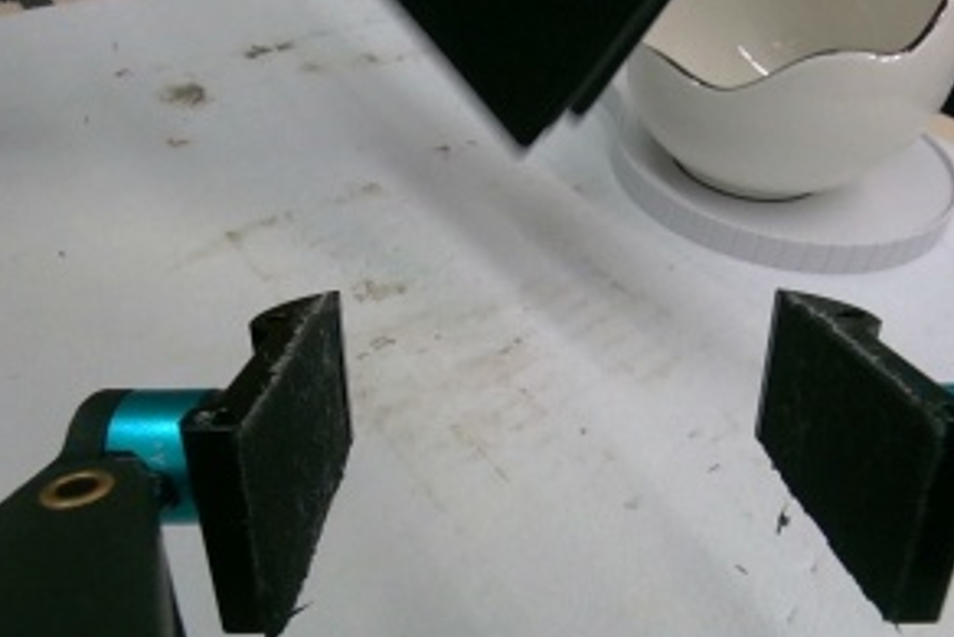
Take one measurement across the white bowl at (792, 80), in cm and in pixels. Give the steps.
Real span ≈ 12.1 cm
Edges: (632, 94), (945, 94)
Span in pixels = 945 - 632 = 313 px
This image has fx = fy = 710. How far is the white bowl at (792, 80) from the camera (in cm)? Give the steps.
Distance from the camera = focal length * real span / span in pixels = 710 * 12.1 / 313 = 27.4 cm
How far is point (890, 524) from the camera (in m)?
0.081
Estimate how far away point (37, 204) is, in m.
0.324
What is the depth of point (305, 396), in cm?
9.8
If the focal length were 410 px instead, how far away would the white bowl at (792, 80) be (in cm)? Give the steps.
Distance from the camera = focal length * real span / span in pixels = 410 * 12.1 / 313 = 15.8 cm
